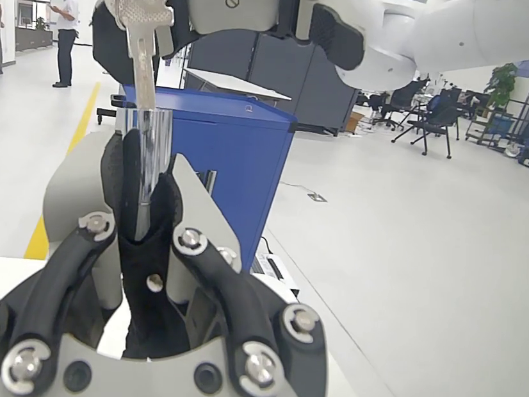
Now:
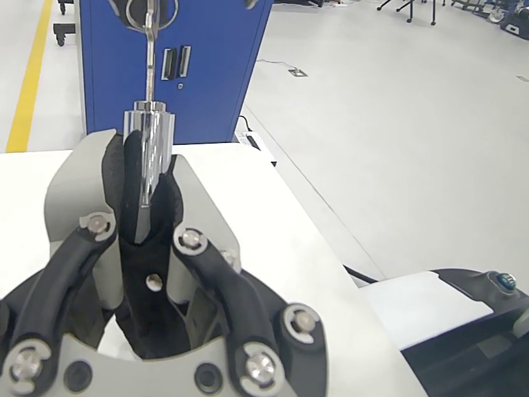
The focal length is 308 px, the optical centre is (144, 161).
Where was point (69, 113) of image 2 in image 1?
hidden
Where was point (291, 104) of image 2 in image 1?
[311, 228]
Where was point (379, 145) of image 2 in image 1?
[406, 279]
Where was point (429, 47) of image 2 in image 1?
[447, 179]
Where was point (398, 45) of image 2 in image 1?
[415, 177]
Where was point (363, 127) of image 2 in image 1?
[387, 259]
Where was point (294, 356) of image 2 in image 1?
on the gripper
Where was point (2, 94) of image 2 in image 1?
[33, 190]
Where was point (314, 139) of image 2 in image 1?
[337, 267]
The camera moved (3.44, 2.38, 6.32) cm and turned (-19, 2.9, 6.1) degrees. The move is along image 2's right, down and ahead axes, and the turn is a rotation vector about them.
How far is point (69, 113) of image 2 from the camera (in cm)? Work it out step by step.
Same point in image 1: hidden, so can't triangulate
Depth ≈ 170.6 cm
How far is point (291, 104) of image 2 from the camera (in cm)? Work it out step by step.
Same point in image 1: (311, 228)
Lens distortion: small
With the camera's turn undone = (311, 228) rotated by (19, -2.9, -6.1) degrees = (291, 108)
Shift in y = 108 - 104 = 4 px, too small to triangulate
Depth ≈ 207.8 cm
